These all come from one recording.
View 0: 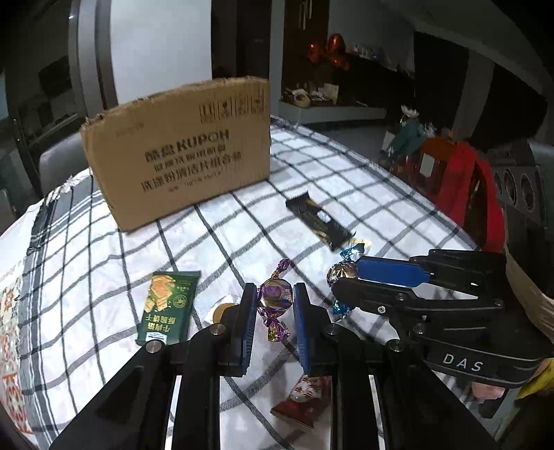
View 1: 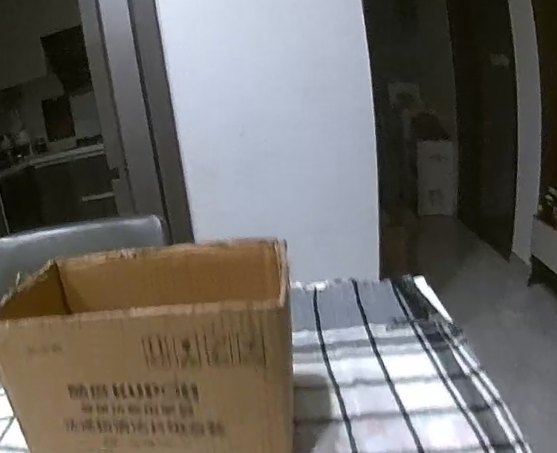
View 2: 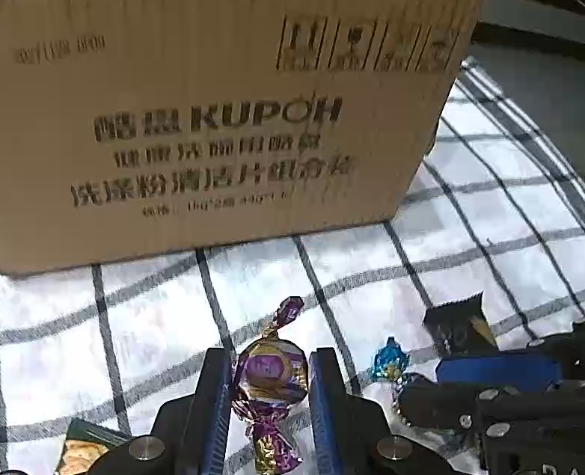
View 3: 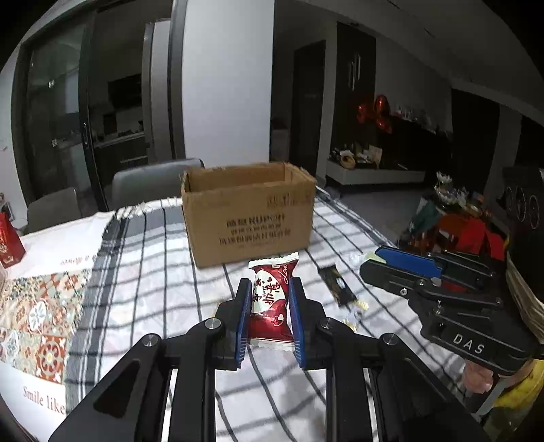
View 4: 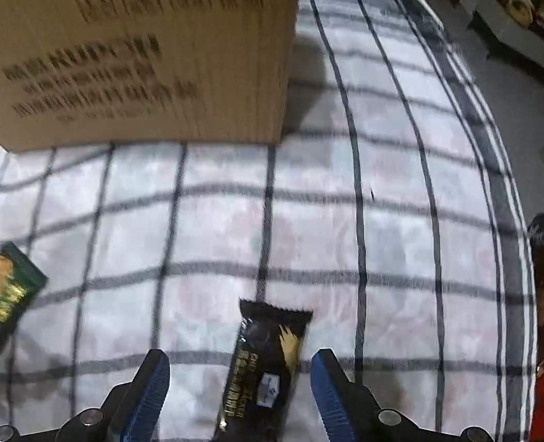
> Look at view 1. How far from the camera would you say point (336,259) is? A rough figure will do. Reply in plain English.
Estimated at 1487 mm.
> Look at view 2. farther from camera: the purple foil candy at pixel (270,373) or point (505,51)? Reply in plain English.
My answer is point (505,51).
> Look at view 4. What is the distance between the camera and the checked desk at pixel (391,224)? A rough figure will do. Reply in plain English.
203 mm or so.
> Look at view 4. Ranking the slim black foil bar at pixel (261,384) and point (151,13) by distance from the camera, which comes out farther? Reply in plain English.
Looks like the slim black foil bar at pixel (261,384).
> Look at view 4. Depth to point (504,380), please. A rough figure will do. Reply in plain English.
About 167 mm from the camera.
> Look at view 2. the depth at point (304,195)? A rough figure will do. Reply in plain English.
The depth is 233 mm.
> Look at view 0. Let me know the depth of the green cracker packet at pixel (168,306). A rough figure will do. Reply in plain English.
Looks like 169 mm.
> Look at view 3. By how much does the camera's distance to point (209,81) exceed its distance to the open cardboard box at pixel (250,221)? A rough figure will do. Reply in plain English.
About 672 mm further away.
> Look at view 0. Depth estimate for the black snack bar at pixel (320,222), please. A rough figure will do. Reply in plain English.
253 mm from the camera.
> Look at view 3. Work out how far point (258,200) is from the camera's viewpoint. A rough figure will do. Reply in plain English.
Somewhere near 339 mm.
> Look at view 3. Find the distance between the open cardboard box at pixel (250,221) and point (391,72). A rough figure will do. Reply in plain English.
They're about 3335 mm apart.
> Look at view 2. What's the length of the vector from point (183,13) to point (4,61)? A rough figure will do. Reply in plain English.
Somewhere around 64 mm.
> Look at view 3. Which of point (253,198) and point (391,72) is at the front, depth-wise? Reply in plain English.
That would be point (253,198).
